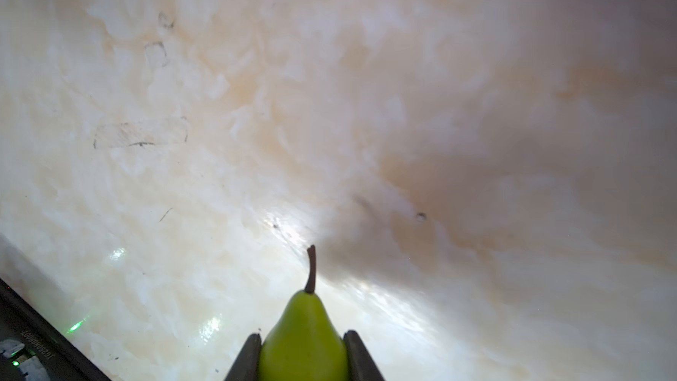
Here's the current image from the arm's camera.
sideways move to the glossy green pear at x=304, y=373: 1mm to the right
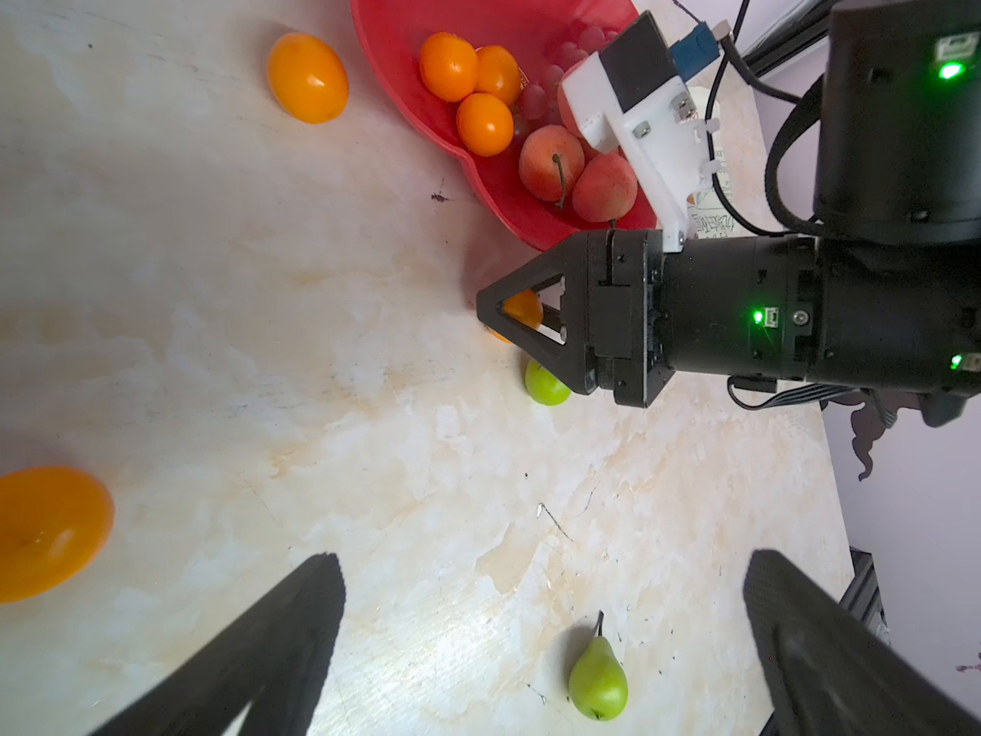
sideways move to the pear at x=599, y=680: 33mm to the right
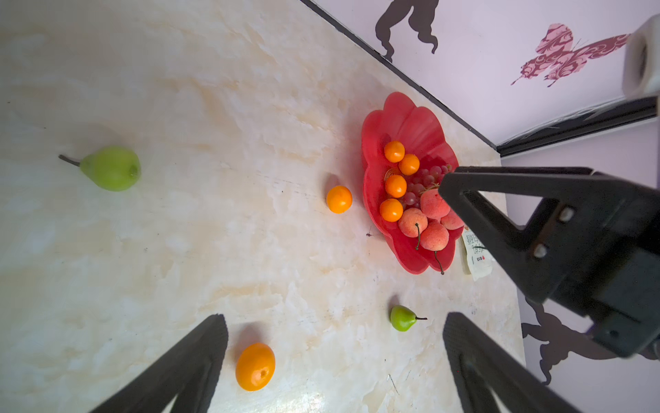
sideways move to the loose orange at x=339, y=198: 10mm to the right
